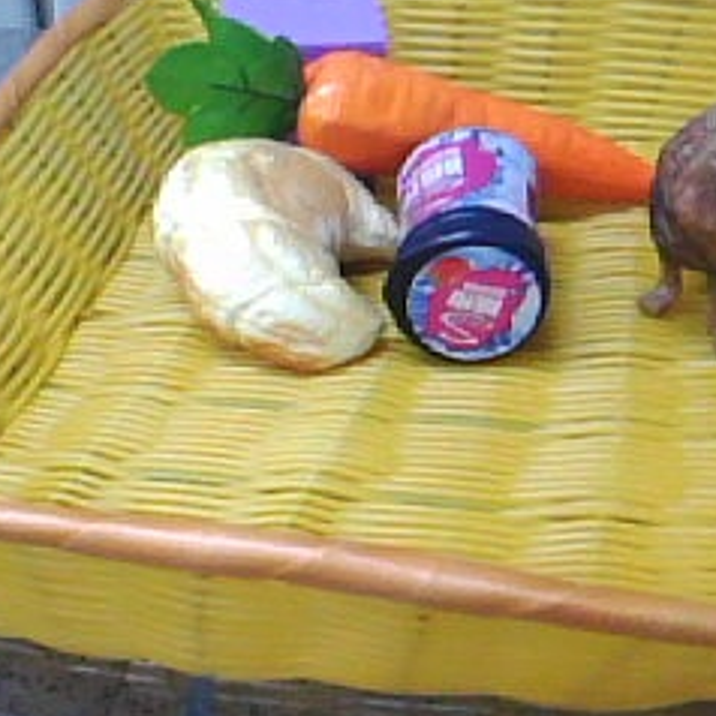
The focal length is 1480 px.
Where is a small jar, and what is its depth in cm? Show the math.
Pixel: (464, 293)
Endpoints: (404, 243), (540, 243)
Size in the image = 540 − 404 = 136 px
Physical size ≈ 4.0 cm
Distance from the camera = focal length × physical size / size in the image = 1480 × 4.0 / 136 = 43.5 cm
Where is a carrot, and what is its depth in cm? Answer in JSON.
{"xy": [371, 109], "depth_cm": 50.6}
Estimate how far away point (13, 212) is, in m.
0.498
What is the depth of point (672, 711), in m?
0.350
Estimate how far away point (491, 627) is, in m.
0.291
